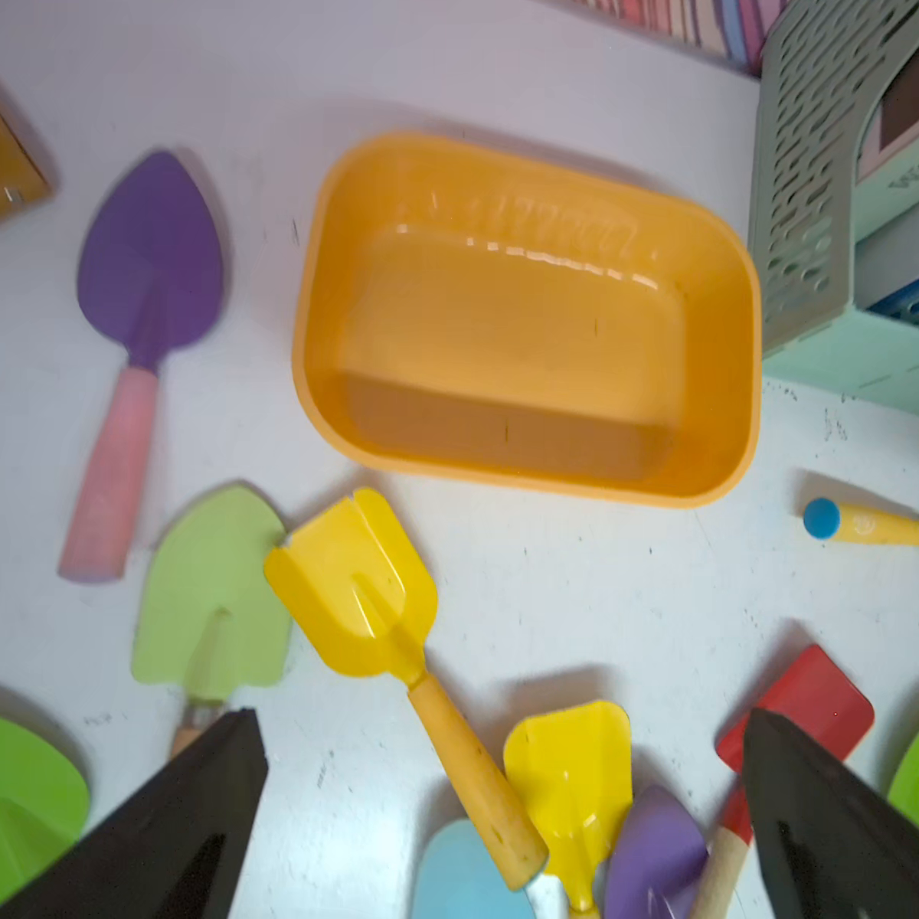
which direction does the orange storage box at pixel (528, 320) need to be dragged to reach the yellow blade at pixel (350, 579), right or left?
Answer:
left
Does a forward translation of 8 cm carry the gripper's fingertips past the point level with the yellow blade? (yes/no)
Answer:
no
